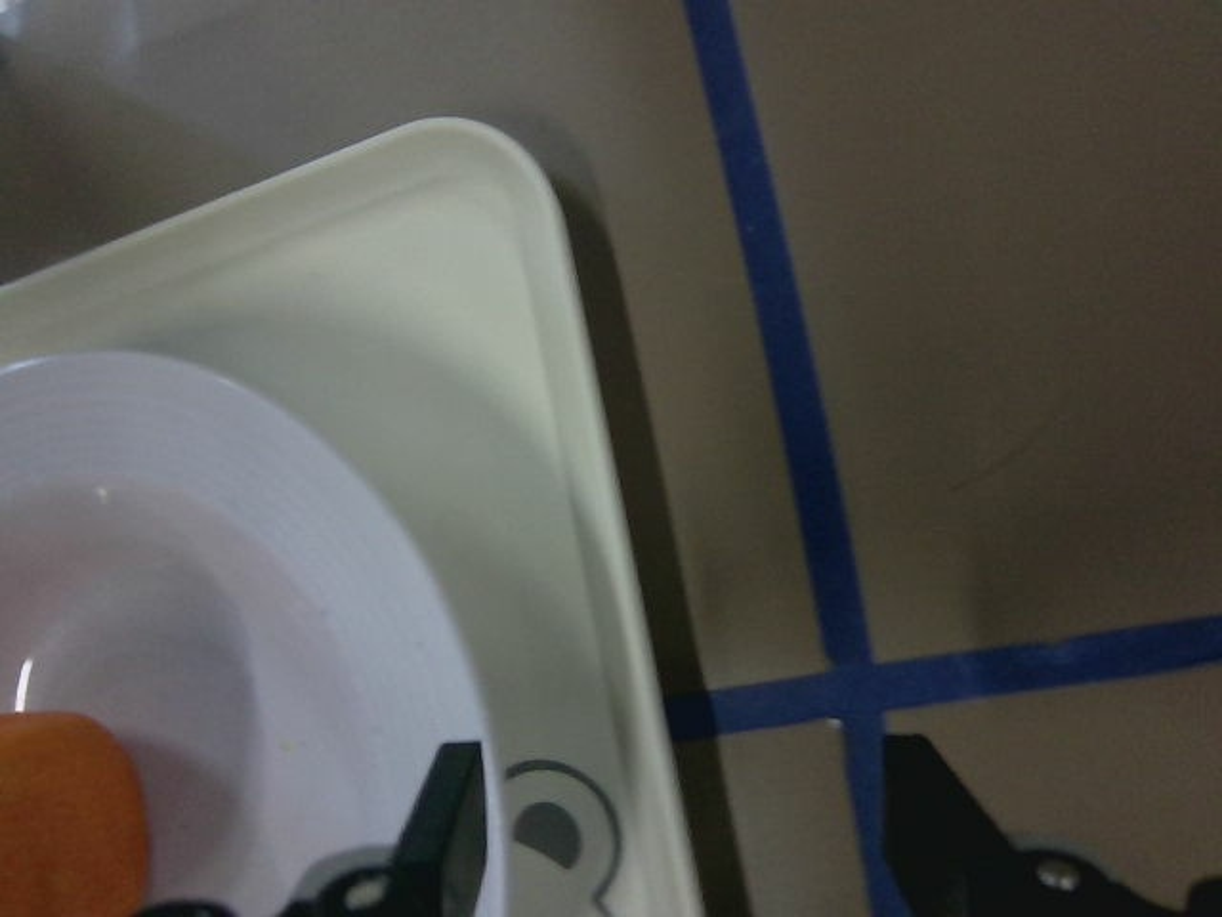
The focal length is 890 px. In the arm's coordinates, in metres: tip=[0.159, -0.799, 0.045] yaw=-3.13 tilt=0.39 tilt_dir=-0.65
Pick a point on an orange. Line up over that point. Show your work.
Orange: pixel (73, 830)
Going straight down, the gripper lands at: (725, 736)
Gap right in the image ≈ -0.157 m
Gap up in the image ≈ -0.023 m
Image right, in the arm's axes = (cos(yaw), sin(yaw)) = (cos(-3.13), sin(-3.13)) = (-1.000, -0.012)
Image up, in the arm's axes = (-sin(yaw), cos(yaw)) = (0.012, -1.000)
Move = gap right × image right + gap up × image up = -0.157 × (-1.000, -0.012) + (-0.023) × (0.012, -1.000) = (0.157, 0.025) m
New position = tip + move = (0.159, -0.799) + (0.157, 0.025) = (0.316, -0.774) m
Length of the move = √(0.157² + 0.025²) = 0.159 m
Lined up already (within 0.02 m)? 0.159 ≥ 0.02, so no
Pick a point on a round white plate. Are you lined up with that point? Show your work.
Round white plate: pixel (214, 593)
Going straight down, the gripper lands at: (725, 736)
Gap right in the image ≈ -0.131 m
Gap up in the image ≈ 0.035 m
Image right, in the arm's axes = (cos(yaw), sin(yaw)) = (cos(-3.13), sin(-3.13)) = (-1.000, -0.012)
Image up, in the arm's axes = (-sin(yaw), cos(yaw)) = (0.012, -1.000)
Move = gap right × image right + gap up × image up = -0.131 × (-1.000, -0.012) + 0.035 × (0.012, -1.000) = (0.131, -0.033) m
New position = tip + move = (0.159, -0.799) + (0.131, -0.033) = (0.290, -0.832) m
Length of the move = √(0.131² + (-0.033)²) = 0.135 m
Lined up (within 0.02 m)? 0.135 ≥ 0.02, so no
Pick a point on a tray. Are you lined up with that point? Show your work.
Tray: pixel (384, 287)
Going straight down, the gripper lands at: (725, 736)
Gap right in the image ≈ -0.083 m
Gap up in the image ≈ 0.112 m
Image right, in the arm's axes = (cos(yaw), sin(yaw)) = (cos(-3.13), sin(-3.13)) = (-1.000, -0.012)
Image up, in the arm's axes = (-sin(yaw), cos(yaw)) = (0.012, -1.000)
Move = gap right × image right + gap up × image up = -0.083 × (-1.000, -0.012) + 0.112 × (0.012, -1.000) = (0.084, -0.111) m
New position = tip + move = (0.159, -0.799) + (0.084, -0.111) = (0.243, -0.910) m
Length of the move = √(0.084² + (-0.111)²) = 0.139 m
Lined up (within 0.02 m)? 0.139 ≥ 0.02, so no
